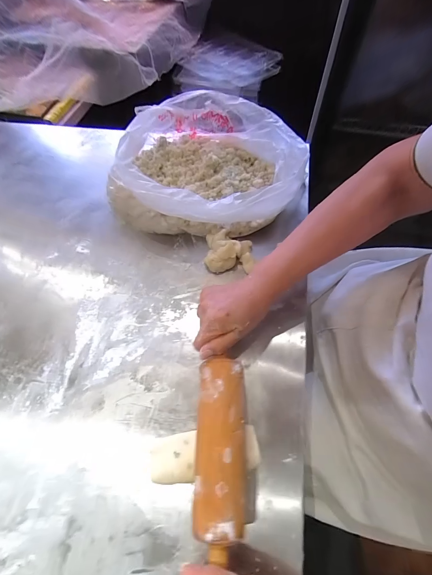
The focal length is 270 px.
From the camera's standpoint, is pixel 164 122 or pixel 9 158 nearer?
pixel 164 122

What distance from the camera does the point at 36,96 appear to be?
2.623ft

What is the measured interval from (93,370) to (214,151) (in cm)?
42.9

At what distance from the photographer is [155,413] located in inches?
14.38

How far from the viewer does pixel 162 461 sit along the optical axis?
0.322 metres

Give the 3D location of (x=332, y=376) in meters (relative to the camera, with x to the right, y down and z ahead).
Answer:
(0.183, 0.139, 0.430)

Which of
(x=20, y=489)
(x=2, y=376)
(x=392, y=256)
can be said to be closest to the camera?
(x=20, y=489)

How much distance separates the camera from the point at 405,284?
378mm

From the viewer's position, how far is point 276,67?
0.951 metres

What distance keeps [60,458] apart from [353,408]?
0.393m

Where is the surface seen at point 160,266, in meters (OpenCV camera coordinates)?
(-0.099, -0.037, 0.486)

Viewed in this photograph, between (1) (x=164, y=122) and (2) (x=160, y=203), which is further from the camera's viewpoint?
(1) (x=164, y=122)

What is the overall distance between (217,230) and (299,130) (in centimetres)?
117.0

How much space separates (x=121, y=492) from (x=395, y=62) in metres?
1.062

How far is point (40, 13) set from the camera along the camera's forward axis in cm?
104.0

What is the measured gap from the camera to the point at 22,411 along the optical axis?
372 millimetres

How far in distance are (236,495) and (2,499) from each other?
28.6 cm

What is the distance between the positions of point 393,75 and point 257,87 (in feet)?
1.322

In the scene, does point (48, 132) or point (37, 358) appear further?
point (48, 132)

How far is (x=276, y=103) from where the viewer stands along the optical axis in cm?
112.7

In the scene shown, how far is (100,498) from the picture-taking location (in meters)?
0.323

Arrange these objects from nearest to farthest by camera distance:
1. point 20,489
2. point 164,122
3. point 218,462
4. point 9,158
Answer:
point 218,462, point 20,489, point 164,122, point 9,158

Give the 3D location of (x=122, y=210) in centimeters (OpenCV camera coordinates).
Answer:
(-17.2, -14.3, 50.7)
